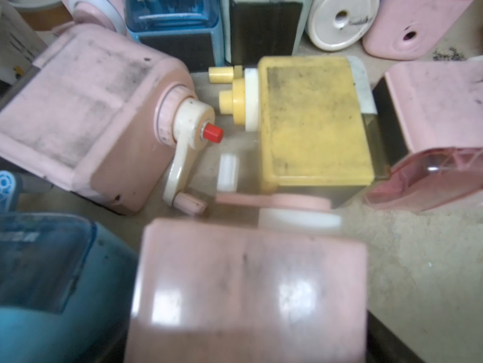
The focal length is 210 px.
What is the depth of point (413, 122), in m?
0.099
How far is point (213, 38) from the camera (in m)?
0.135
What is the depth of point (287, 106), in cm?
10.8
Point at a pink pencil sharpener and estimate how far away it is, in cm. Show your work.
Location: (105, 113)
Opposite edges: (82, 195), (147, 47)
Span in the image = √((147 − 82)² + (195 − 47)²) = 162 px
Real span ≈ 7.4 cm
Depth = focal length × real span ÷ span in the image = 210 × 7.4 ÷ 162 = 9.6 cm
